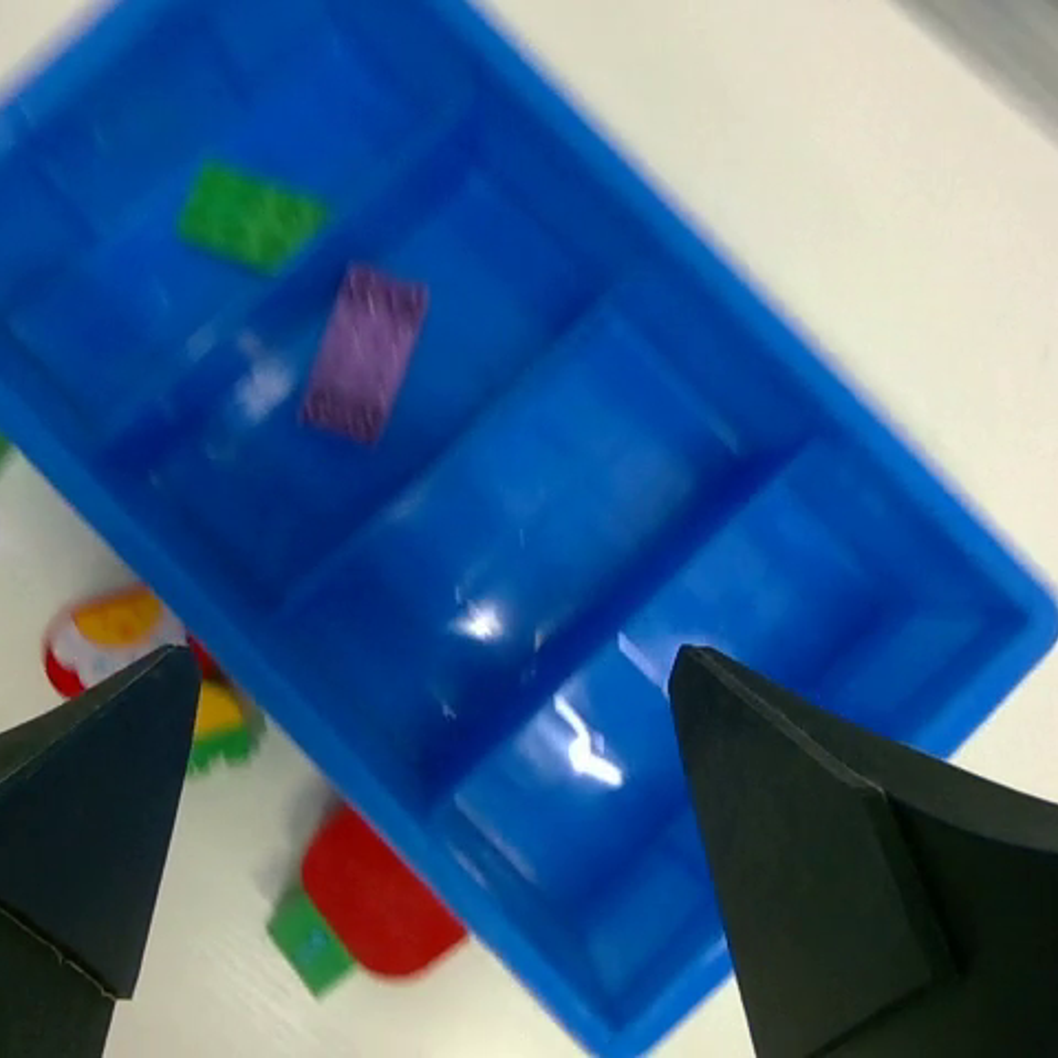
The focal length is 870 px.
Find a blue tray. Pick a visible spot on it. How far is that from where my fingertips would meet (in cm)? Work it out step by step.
Where the fingertips would meet: pixel (431, 666), depth: about 14.9 cm
Blue tray: pixel (675, 508), depth: about 34.4 cm
Forward = object depth - fingertip depth = 34.4 - 14.9 = 19.5 cm
Right of the fingertips: about 9.3 cm
Down from the fingertips: about -3.4 cm
Straight-line distance = sqrt(forward^2 + right^2 + down^2) = sqrt(19.5^2 + 9.3^2 + (-3.4)^2) = 21.9 cm
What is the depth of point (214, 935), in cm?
33.6
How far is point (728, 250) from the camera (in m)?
0.352
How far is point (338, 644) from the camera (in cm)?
33.9
